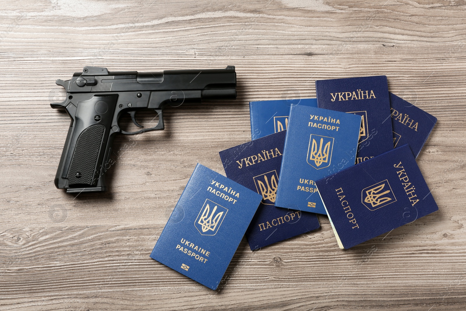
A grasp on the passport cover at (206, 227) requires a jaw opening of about 8.6 centimetres.
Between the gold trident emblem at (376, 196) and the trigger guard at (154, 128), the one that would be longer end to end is the trigger guard.
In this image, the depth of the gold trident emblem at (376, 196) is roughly 37.1 centimetres.
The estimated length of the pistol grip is 11.5 centimetres.
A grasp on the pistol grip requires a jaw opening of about 5.2 centimetres.
